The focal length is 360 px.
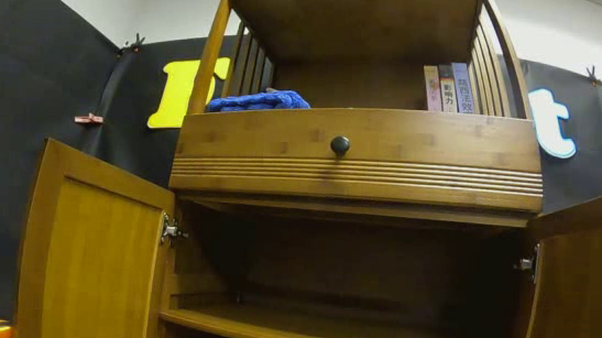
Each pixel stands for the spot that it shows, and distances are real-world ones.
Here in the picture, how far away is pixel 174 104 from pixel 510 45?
3.354ft

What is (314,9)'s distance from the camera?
0.82 metres

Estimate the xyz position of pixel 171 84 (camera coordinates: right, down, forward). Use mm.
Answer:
(-457, -362, 1191)

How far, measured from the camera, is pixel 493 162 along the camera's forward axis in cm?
42.8

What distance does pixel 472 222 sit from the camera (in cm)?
42.3

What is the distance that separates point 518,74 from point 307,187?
400mm

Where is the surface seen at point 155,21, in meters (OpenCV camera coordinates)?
(-0.856, -1.084, 1.909)

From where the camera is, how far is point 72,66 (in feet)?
3.40

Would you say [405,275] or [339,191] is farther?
[405,275]

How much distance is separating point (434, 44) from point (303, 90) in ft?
1.30

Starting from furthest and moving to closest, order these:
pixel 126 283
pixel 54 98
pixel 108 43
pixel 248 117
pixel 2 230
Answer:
pixel 108 43 > pixel 54 98 > pixel 2 230 > pixel 248 117 > pixel 126 283

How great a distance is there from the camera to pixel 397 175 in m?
0.46

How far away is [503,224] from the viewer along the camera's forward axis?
40.4cm

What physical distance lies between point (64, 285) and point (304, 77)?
87.5cm

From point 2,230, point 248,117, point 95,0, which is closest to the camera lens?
point 248,117

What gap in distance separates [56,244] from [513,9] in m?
2.06

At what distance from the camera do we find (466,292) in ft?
2.25

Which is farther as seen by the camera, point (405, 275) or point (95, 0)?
point (95, 0)

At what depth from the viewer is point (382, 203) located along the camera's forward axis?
0.45m

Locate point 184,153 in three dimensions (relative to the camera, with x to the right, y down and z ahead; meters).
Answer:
(-0.191, -0.032, 0.562)

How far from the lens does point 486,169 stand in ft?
1.41

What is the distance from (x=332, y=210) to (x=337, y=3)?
61.7 cm

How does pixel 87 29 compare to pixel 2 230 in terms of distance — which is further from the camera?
pixel 87 29
